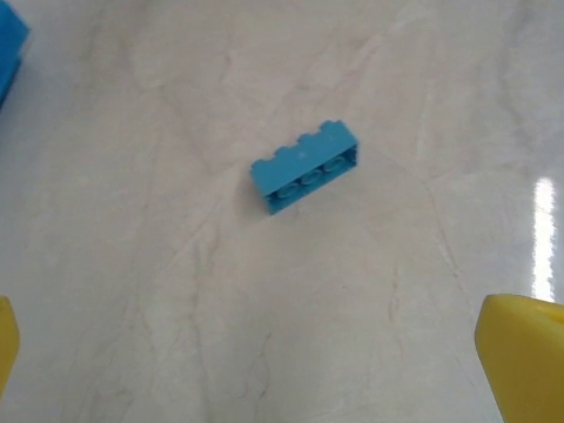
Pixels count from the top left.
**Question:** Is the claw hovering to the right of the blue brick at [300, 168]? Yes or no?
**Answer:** no

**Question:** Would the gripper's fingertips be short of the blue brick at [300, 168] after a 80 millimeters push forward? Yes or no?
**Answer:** yes

